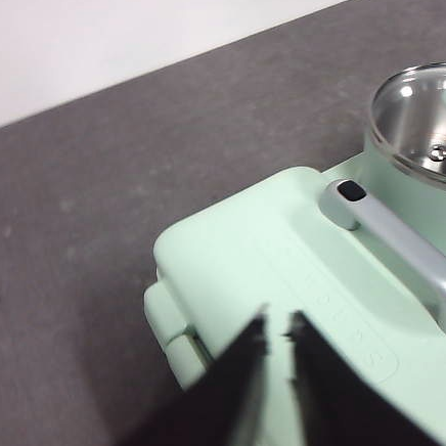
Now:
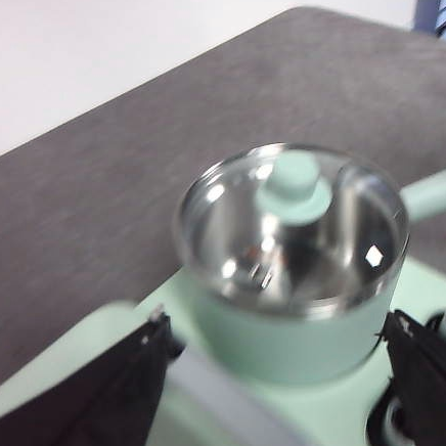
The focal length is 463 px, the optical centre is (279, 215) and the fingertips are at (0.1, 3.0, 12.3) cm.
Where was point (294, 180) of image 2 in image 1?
out of view
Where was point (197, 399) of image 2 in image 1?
[373, 230]
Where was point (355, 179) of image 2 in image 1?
out of view
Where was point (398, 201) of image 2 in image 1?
out of view
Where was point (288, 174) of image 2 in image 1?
out of view
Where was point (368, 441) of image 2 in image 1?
out of view
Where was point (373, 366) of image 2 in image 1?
out of view
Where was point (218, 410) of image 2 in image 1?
[390, 236]
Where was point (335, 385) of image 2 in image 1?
out of view
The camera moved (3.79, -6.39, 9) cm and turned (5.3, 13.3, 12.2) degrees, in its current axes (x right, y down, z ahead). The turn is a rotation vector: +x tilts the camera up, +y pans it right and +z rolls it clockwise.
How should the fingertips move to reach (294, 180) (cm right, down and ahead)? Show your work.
Match in image 1: out of view, so can't triangulate
Estimated depth ≈ 28.8 cm
Right of the camera = (x - centre x) * depth / focal length = (294 - 279) * 28.8 / 463 = 0.9 cm
Down from the camera = (y - centre y) * depth / focal length = (180 - 215) * 28.8 / 463 = -2.2 cm
Offset = (right, down, depth) - fingertips = (0.9, -2.2, 28.8) - (0.1, 3.0, 12.3) = (0.8, -5.2, 16.5) cm
Is that point where the fingertips would close? no
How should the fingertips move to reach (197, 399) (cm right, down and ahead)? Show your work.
Match in image 1: (373, 230)
Lens distortion: small
With the camera's turn undone = (373, 230) rotated by (-5.3, -13.3, -12.2) degrees = (271, 264)
Disparity in y = 264 - 399 = -135 px
Pixels from centre = 264 - 215 = 49 px
Depth = (focal length * move down - pixels from centre * move ahead) / disparity = (463 * (-6.39) - 49 * 9) / (-135) = (-2958.57 - 441) / (-135) = -3399.57 / (-135) = 25.2 cm
Right of the camera = (x - centre x) * depth / focal length = (197 - 279) * 25.2 / 463 = -4.5 cm
Down from the camera = (y - centre y) * depth / focal length = (399 - 215) * 25.2 / 463 = 10.0 cm
Offset = (right, down, depth) - fingertips = (-4.5, 10.0, 25.2) - (0.1, 3.0, 12.3) = (-4.6, 7.0, 12.9) cm
Is that point where the fingertips would close? no
